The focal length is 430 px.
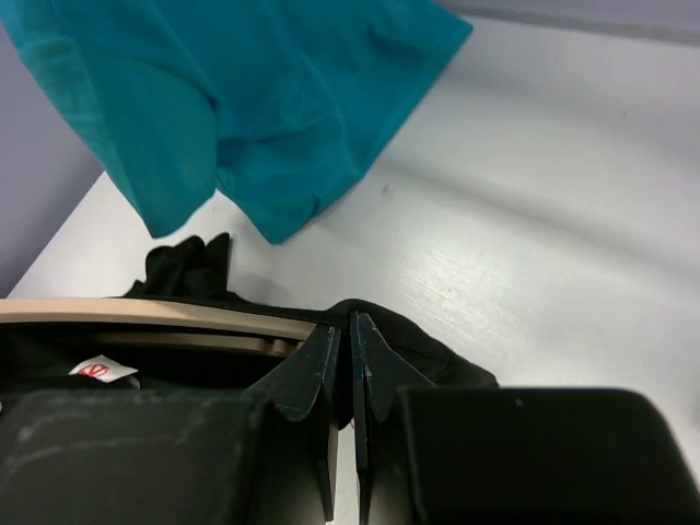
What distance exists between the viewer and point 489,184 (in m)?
0.440

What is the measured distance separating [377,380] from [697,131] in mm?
453

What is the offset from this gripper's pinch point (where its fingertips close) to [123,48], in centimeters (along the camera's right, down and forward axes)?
(-15.3, -16.6, 14.2)

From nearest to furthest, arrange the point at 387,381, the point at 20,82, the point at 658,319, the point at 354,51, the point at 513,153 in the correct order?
the point at 387,381 < the point at 658,319 < the point at 513,153 < the point at 354,51 < the point at 20,82

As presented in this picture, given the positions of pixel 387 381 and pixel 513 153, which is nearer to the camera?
pixel 387 381

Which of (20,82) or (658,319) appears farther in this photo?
(20,82)

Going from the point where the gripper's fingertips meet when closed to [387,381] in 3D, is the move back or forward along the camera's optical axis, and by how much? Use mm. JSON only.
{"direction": "back", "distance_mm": 63}

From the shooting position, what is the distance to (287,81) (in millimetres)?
486

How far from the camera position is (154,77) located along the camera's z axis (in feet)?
1.033

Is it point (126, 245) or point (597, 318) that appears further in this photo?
point (126, 245)

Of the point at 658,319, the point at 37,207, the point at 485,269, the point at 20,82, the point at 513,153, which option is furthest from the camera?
the point at 37,207

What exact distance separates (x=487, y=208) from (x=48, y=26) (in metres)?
0.373

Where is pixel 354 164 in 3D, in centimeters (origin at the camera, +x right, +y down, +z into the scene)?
(1.0, -11.1, 49.6)

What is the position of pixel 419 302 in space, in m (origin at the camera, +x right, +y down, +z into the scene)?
(0.071, 0.040, 0.418)

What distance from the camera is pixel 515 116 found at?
1.512ft

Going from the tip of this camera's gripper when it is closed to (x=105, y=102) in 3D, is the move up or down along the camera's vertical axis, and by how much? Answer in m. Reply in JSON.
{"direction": "up", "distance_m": 0.124}

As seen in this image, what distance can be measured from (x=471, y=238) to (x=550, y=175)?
9.9 cm

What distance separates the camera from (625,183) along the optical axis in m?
0.391

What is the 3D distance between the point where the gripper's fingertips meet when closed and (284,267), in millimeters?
351

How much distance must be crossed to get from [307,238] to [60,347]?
0.310 metres

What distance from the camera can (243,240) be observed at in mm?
533

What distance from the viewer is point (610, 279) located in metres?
0.363

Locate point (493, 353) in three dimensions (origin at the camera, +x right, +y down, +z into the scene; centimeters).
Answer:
(12.8, 8.1, 37.4)

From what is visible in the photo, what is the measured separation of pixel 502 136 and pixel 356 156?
161mm

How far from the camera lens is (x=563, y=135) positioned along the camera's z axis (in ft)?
1.418

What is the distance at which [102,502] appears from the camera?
2.9 centimetres

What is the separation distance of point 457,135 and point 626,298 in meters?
0.237
